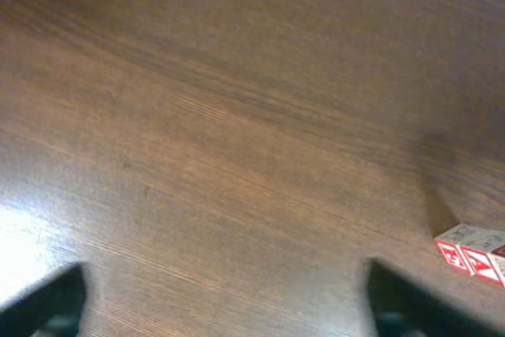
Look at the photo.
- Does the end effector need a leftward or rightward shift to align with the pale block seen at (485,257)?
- right
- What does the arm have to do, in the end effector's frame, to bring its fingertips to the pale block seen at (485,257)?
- right: 20.1 centimeters; down: 9.3 centimeters; forward: 11.0 centimeters
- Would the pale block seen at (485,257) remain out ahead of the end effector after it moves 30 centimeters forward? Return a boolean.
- false
